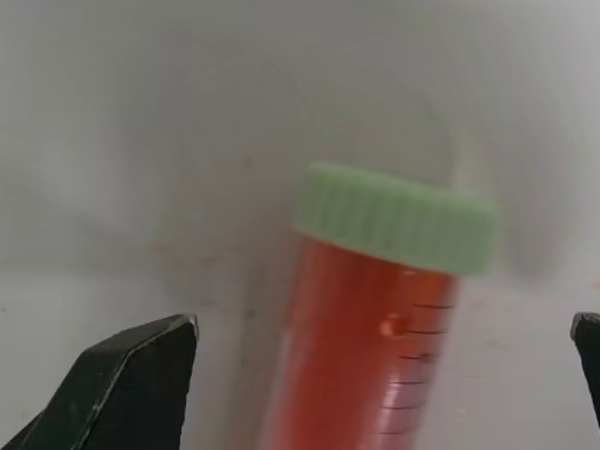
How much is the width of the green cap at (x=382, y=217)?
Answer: 0.5 in
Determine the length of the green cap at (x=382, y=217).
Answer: 1.3 in
